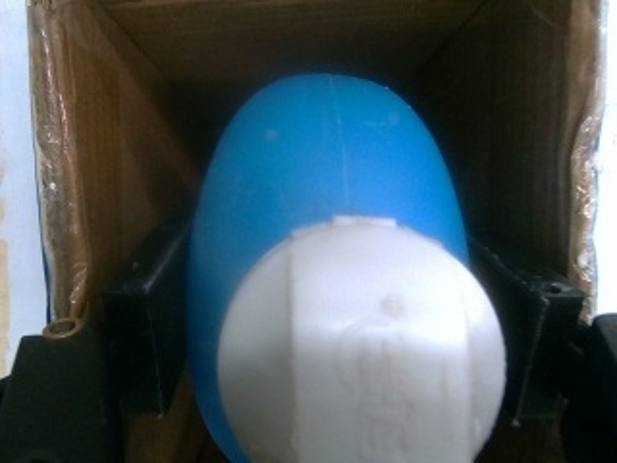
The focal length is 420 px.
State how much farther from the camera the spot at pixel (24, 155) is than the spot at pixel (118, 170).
~12.5 centimetres
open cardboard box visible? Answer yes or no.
yes
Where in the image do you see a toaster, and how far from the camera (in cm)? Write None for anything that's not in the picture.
None
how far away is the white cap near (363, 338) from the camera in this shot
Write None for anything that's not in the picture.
~5.6 centimetres
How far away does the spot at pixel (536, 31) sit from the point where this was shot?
~8.3 centimetres
